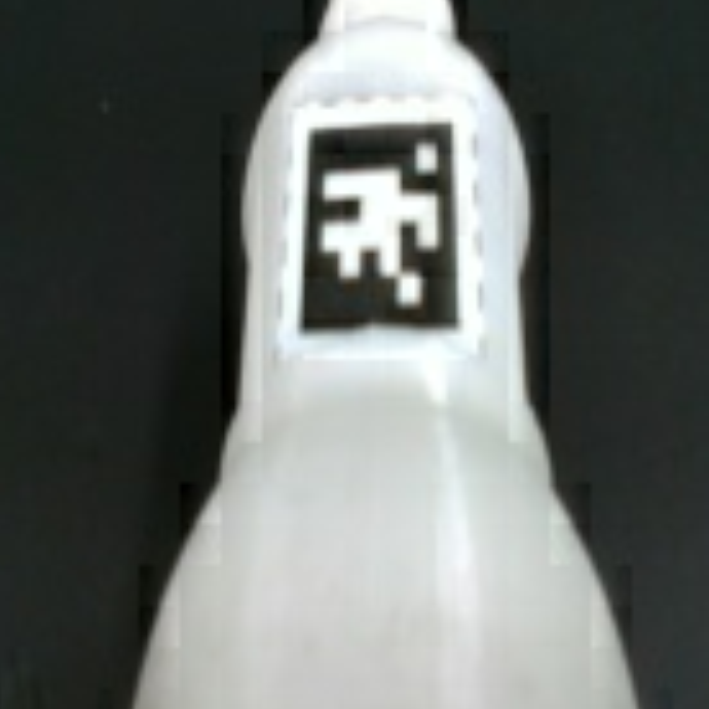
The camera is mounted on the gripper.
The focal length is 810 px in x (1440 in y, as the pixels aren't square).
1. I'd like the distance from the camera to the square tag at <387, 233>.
10.4 centimeters
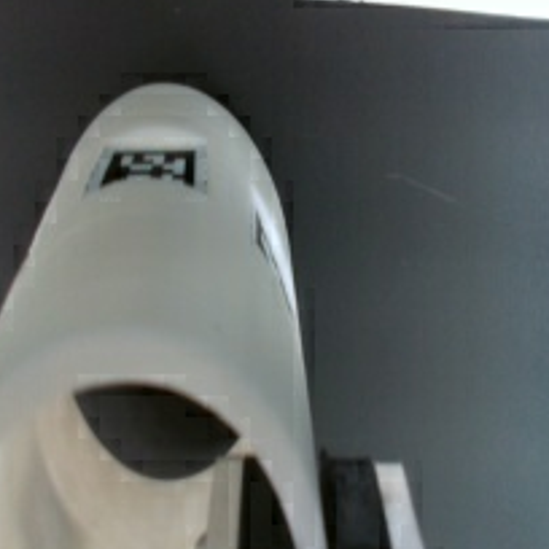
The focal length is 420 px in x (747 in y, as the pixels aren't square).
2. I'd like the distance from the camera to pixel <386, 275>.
16.6 centimeters
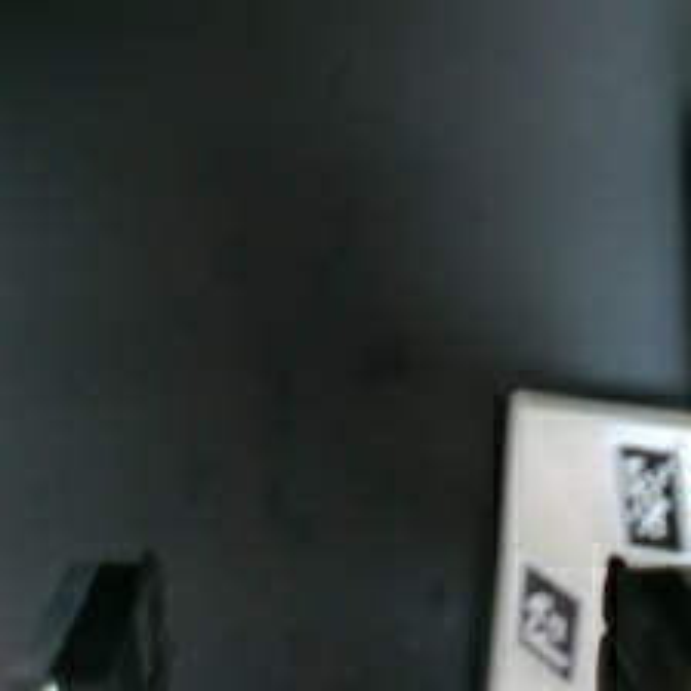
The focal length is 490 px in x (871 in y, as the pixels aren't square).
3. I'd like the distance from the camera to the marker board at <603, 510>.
16.8 centimeters
